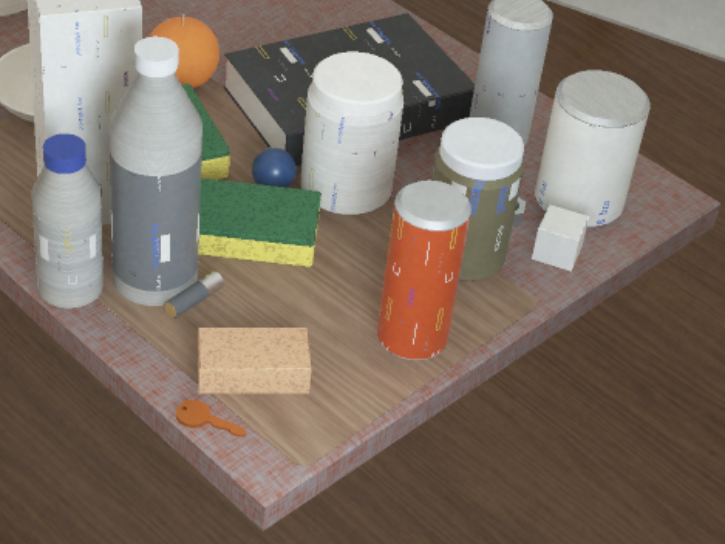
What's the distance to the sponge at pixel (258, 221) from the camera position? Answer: 123.4 cm
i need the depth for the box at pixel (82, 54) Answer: 114.3 cm
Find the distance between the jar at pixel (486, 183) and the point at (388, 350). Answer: 14.3 cm
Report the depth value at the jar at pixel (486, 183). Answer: 117.8 cm
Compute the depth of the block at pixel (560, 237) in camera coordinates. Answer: 125.0 cm
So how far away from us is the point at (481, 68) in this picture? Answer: 132.9 cm
